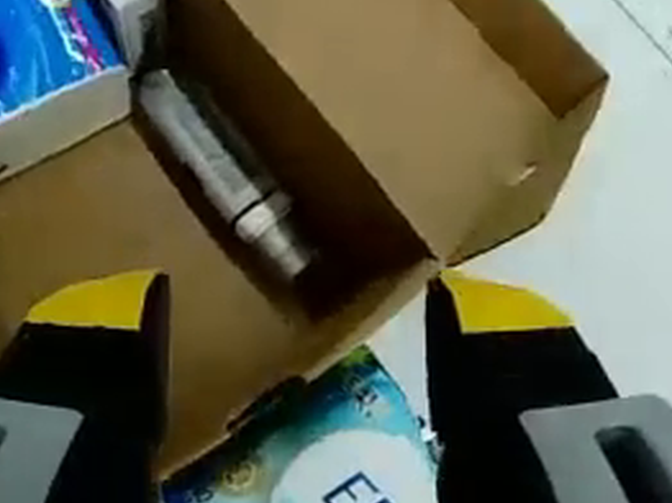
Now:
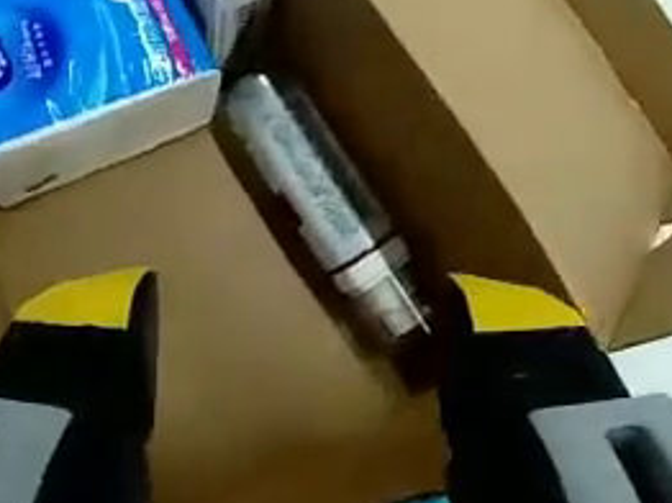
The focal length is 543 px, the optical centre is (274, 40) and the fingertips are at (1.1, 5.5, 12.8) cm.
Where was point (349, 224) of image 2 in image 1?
[238, 182]
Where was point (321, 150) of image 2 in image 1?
[212, 123]
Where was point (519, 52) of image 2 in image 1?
[372, 31]
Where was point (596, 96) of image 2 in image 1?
[466, 62]
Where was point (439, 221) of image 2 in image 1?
[311, 177]
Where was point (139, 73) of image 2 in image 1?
[63, 71]
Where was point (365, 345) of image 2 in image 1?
[267, 284]
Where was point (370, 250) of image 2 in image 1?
[258, 201]
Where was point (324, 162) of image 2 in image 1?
[214, 134]
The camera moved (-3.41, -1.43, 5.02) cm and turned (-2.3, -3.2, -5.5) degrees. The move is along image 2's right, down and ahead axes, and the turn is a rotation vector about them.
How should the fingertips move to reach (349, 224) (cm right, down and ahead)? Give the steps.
Match in image 1: (238, 182)
Lens distortion: small
Without the rotation = (238, 182) rotated by (2.3, 3.2, 5.5) degrees = (256, 156)
Disparity in x = 256 − 349 = -93 px
Pixels from centre = 256 − 274 = -18 px
Depth = (focal length × move right − pixels from centre × move ahead) / disparity = (543 × (-3.41) − (-18) × 5.02) / (-93) = (-1851.63 − (-90.36)) / (-93) = -1761.27 / (-93) = 18.9 cm
Right of the camera ≈ 2.7 cm
Down from the camera ≈ 6.7 cm
Offset = (right, down, depth) − fingertips = (2.7, 6.7, 18.9) − (1.1, 5.5, 12.8) = (1.6, 1.2, 6.1) cm
Between the fingers? no
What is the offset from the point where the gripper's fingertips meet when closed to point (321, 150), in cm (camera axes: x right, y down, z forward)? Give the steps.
Match in image 1: (212, 123)
Lens distortion: small
Without the rotation = (212, 123) rotated by (2.3, 3.2, 5.5) degrees = (236, 96)
Disparity in x = 236 − 321 = -85 px
Pixels from centre = 236 − 274 = -38 px
Depth = (focal length × move right − pixels from centre × move ahead) / disparity = (543 × (-3.41) − (-38) × 5.02) / (-85) = (-1851.63 − (-190.76)) / (-85) = -1660.87 / (-85) = 19.5 cm
Right of the camera = (x − centre x) × depth / focal length = (321 − 274) × 19.5 / 543 = 1.7 cm
Down from the camera = (y − centre y) × depth / focal length = (150 − 40) × 19.5 / 543 = 4.0 cm
Offset = (right, down, depth) − fingertips = (1.7, 4.0, 19.5) − (1.1, 5.5, 12.8) = (0.6, -1.5, 6.7) cm
Between the fingers? no
